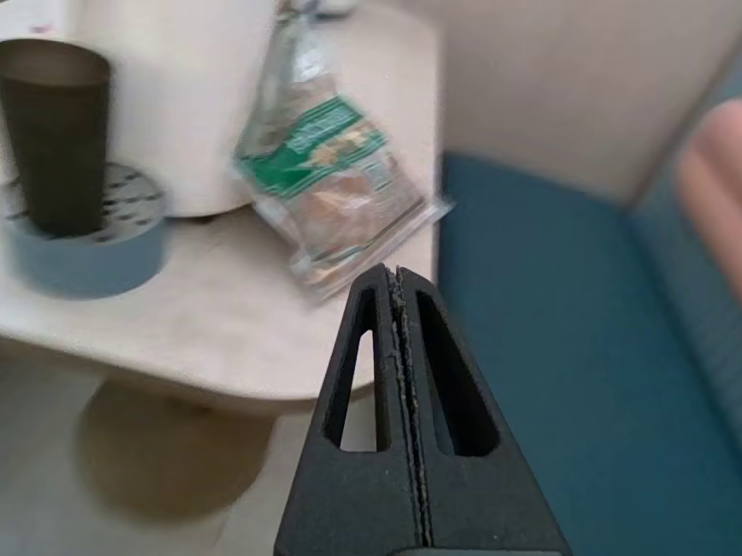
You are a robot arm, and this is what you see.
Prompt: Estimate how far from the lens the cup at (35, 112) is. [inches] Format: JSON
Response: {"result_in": 12.5}

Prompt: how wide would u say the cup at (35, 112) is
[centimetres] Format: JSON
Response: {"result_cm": 6.0}

